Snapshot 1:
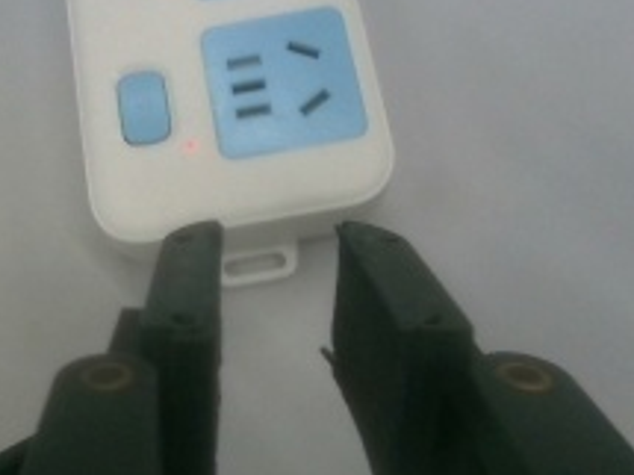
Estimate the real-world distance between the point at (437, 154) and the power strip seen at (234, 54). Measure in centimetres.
6.3 cm
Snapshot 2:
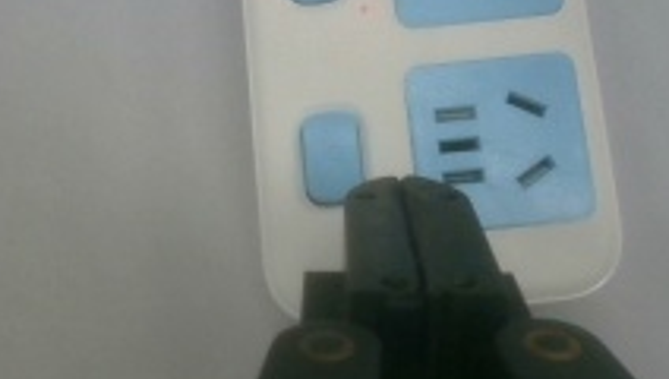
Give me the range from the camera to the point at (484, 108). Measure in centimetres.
13.7 cm
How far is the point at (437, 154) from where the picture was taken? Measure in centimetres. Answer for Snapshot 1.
18.0 cm
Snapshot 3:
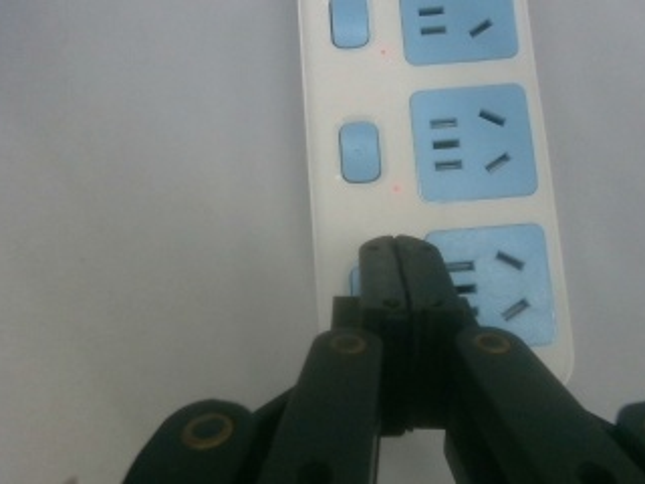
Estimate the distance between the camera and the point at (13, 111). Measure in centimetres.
17.4 cm
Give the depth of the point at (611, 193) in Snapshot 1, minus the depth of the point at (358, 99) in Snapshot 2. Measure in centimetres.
4.2 cm
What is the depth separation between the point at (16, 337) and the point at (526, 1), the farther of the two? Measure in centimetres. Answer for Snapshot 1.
3.3 cm
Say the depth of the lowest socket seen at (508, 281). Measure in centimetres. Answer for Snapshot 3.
12.0 cm
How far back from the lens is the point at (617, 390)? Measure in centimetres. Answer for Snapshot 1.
16.9 cm
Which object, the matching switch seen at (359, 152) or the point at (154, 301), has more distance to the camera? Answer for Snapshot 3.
the point at (154, 301)
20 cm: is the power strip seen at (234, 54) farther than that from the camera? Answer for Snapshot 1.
no
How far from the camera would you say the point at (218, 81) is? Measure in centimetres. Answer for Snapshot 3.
16.7 cm
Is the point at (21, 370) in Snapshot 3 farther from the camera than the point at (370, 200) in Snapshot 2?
yes
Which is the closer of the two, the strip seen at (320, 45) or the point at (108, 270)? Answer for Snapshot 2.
the strip seen at (320, 45)
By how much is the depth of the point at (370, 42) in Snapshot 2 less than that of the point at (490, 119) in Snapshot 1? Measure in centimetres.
4.2 cm
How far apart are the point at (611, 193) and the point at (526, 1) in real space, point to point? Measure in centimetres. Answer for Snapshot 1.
6.0 cm
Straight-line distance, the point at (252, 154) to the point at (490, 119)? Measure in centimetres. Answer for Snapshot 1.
7.4 cm
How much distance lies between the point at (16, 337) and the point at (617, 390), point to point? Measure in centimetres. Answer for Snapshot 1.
15.2 cm
